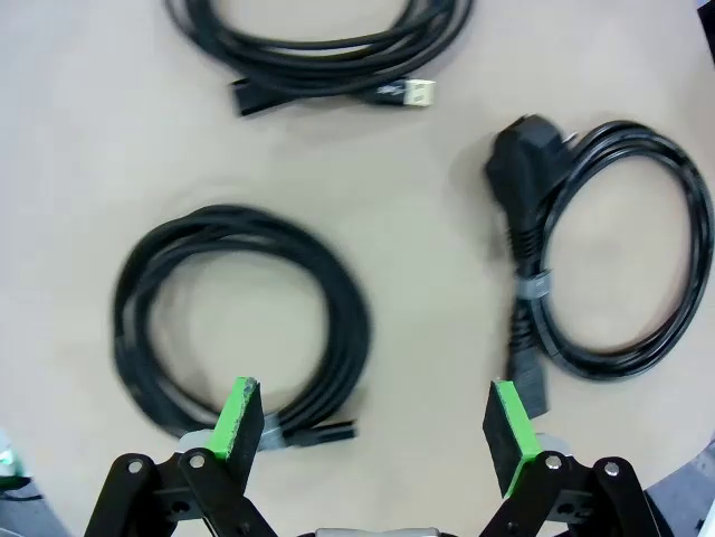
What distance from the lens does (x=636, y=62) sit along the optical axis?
0.183m

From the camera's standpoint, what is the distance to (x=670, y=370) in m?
0.230

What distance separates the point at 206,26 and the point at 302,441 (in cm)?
21.6

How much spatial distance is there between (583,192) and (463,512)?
22.3 cm

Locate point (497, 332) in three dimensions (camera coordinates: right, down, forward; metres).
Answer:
(0.077, 0.031, 0.215)

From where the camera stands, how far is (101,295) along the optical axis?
20.1 centimetres

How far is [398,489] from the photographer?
23.6 cm

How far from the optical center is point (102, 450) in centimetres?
22.3

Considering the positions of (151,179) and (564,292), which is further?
(564,292)

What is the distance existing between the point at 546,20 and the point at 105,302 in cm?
29.8

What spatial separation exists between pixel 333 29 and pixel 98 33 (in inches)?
5.47

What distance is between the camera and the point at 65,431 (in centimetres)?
22.0

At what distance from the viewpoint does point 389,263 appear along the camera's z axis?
20.5 centimetres

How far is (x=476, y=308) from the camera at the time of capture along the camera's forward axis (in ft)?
0.694

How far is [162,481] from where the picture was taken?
0.086m

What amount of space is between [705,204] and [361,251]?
0.230 m

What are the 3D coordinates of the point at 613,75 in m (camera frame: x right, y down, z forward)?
(0.151, -0.119, 0.185)

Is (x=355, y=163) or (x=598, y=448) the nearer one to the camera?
(x=355, y=163)

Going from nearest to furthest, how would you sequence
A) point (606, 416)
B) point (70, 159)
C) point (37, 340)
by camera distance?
point (70, 159) → point (37, 340) → point (606, 416)

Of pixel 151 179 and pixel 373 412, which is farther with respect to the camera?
pixel 373 412

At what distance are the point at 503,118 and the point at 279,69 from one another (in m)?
0.114

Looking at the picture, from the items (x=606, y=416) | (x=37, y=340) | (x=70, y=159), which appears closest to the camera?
(x=70, y=159)

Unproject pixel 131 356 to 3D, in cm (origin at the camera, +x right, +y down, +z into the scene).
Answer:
(-12.3, 4.2, 19.2)
